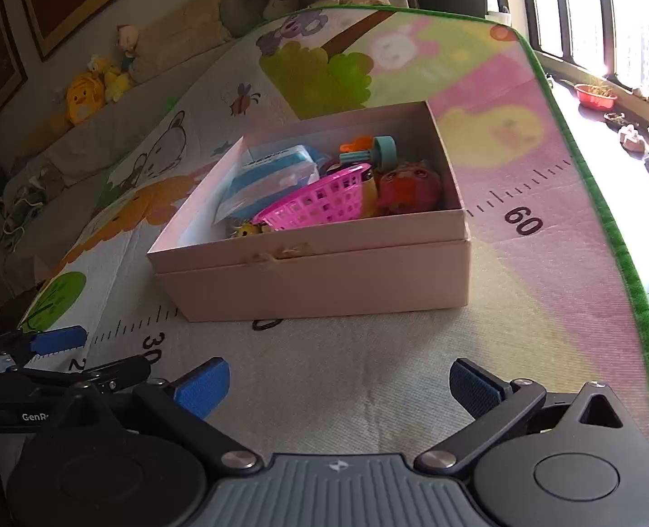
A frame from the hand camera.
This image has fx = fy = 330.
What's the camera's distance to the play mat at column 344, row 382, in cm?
That's 17.7 cm.

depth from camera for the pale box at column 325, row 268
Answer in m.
About 0.184 m from the camera.

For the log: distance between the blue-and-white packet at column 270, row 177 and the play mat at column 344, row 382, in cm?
Looks like 16.1 cm.

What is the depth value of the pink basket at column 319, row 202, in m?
Close to 0.206 m.

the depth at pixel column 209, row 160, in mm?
Around 557 mm.

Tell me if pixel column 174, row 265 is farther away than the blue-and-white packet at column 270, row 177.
no

